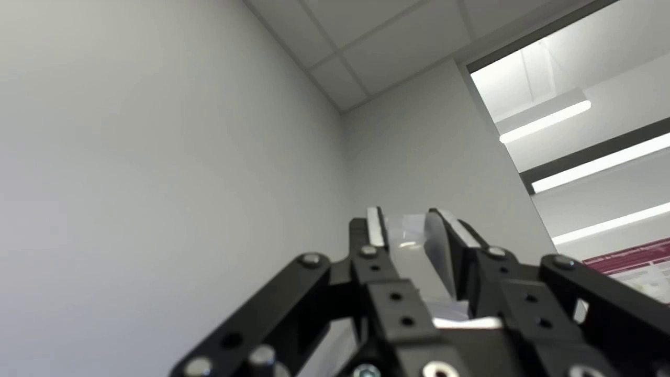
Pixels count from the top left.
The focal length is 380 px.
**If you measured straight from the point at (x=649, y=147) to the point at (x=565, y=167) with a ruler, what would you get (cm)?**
approximately 43.1 cm

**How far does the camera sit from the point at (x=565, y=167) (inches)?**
approximately 89.4 in

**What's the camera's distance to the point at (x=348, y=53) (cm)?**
approximately 148.3 cm

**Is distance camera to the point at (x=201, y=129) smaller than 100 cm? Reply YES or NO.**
YES

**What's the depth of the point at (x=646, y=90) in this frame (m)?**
approximately 2.003 m

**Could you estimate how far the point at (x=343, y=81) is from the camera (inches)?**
approximately 64.0 in

